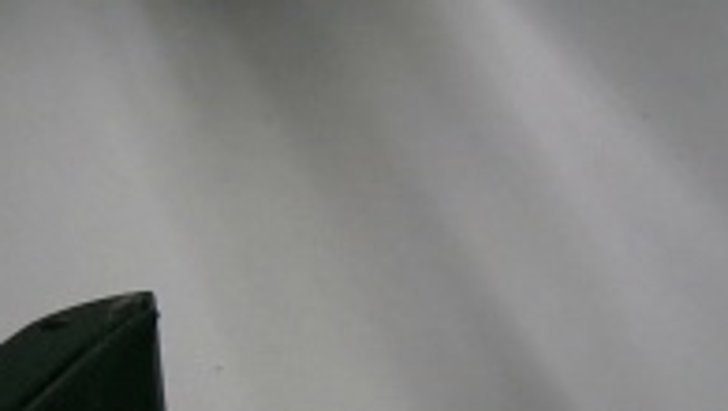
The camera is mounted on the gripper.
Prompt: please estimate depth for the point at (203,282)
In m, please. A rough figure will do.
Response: 0.22

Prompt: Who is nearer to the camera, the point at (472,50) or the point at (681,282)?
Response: point at (681,282)

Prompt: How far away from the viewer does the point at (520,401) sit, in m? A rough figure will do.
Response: 0.18

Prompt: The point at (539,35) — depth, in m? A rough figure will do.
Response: 0.23

